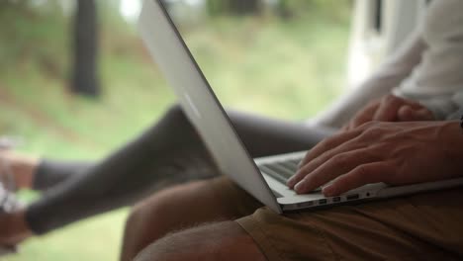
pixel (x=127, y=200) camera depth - 1.5m
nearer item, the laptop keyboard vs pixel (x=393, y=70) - The laptop keyboard
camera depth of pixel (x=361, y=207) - 1.0m
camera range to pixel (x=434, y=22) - 1.4m
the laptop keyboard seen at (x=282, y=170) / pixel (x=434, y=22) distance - 0.5m
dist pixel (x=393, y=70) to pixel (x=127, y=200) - 0.6m
